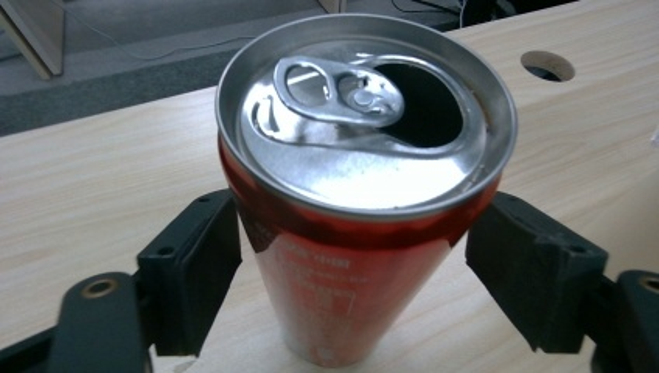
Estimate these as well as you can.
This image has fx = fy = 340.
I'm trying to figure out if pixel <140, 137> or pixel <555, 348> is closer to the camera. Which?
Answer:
Pixel <555, 348>.
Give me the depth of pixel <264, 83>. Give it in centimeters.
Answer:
6.7cm.
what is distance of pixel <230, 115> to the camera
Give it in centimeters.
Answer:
6.0cm.
